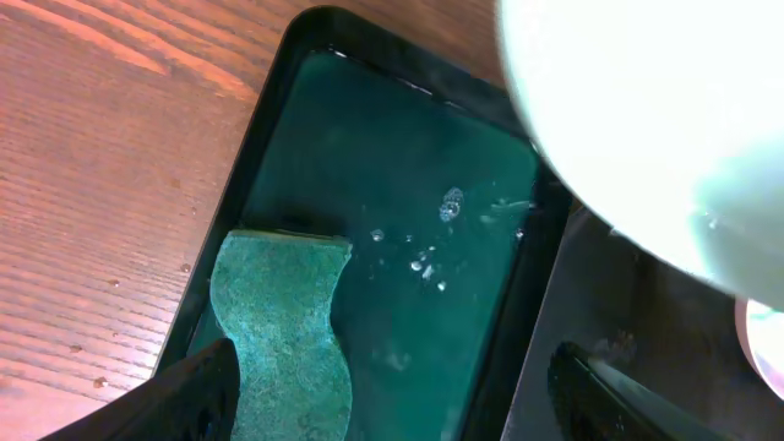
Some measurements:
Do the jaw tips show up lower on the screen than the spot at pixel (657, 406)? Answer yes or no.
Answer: no
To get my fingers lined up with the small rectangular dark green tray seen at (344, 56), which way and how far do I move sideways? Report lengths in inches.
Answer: left by 1.2 in
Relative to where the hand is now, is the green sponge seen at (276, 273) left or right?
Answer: left
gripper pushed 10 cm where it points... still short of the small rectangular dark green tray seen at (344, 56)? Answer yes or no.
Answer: yes
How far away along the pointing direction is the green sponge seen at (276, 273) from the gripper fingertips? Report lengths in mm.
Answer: about 102 mm
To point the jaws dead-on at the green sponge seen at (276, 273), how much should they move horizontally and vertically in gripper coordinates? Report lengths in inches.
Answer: left by 2.4 in, down by 1.7 in
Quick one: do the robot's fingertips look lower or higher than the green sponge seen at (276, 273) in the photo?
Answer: lower
